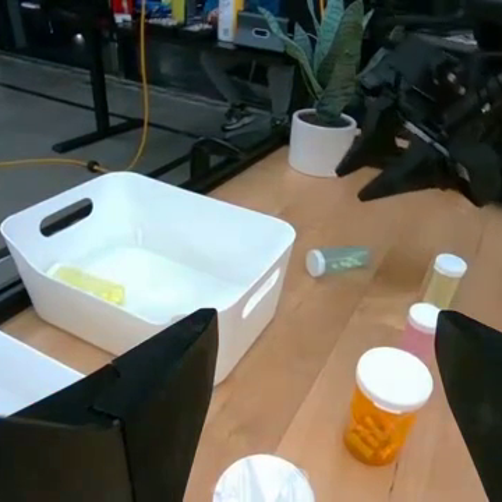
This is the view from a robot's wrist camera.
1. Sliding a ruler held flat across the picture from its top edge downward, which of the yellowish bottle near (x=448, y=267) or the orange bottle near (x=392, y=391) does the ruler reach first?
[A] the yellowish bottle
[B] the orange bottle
[A] the yellowish bottle
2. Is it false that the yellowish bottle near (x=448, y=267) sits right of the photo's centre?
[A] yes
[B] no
[B] no
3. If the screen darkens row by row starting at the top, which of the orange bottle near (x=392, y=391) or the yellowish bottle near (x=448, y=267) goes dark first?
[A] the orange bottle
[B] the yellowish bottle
[B] the yellowish bottle
